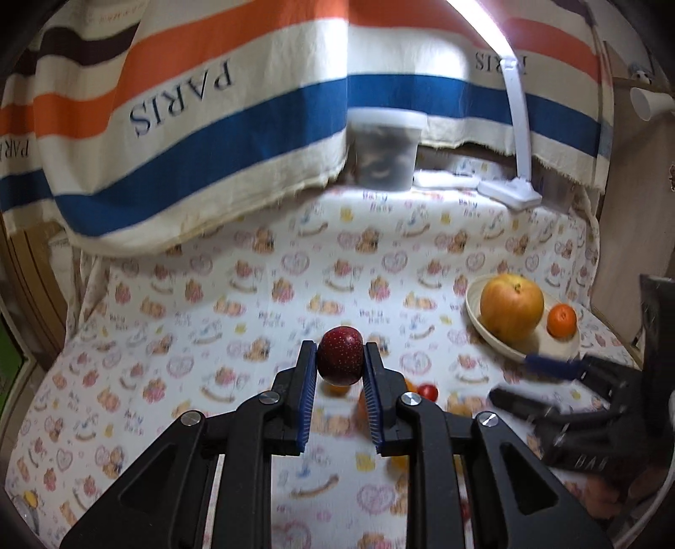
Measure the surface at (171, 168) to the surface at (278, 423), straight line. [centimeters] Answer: Around 27.3 centimeters, point to point.
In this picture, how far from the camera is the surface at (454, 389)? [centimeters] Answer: The surface at (454, 389) sits about 22.8 centimeters away.
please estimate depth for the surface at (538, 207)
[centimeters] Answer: The camera is 32.6 centimeters from the surface at (538, 207).
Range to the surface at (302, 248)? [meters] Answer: I'd say 0.324 meters.
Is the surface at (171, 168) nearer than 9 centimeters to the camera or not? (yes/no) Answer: No.
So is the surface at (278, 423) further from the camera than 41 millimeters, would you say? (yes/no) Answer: Yes.
